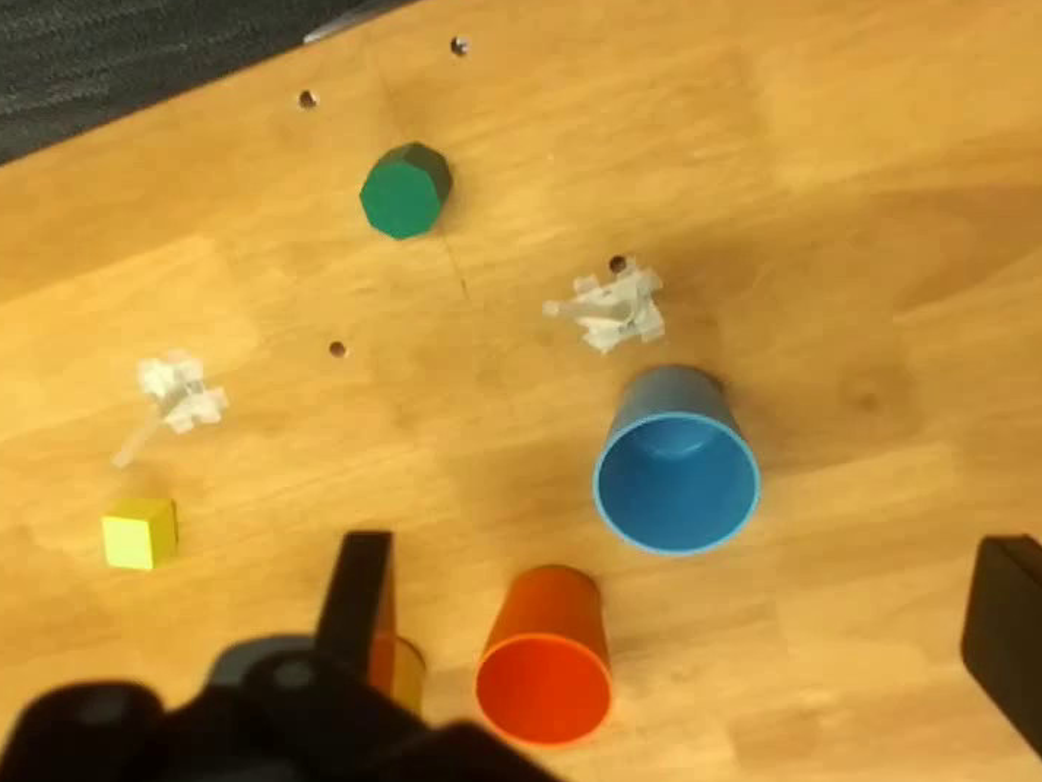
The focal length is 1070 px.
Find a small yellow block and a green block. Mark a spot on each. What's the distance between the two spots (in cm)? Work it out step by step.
Small yellow block: pixel (138, 525), depth ≈ 62.7 cm
Green block: pixel (409, 179), depth ≈ 50.0 cm
Offset in the image plane ≈ 23.9 cm
Depth offset = 62.7 - 50.0 = 12.7 cm
Distance = √(offset in the image plane² + depth offset²) = √(23.9² + 12.7²) = 27.1 cm
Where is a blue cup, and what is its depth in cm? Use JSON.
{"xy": [677, 467], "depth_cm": 57.6}
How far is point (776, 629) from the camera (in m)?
0.63
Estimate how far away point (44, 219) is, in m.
0.58
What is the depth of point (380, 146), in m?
0.53
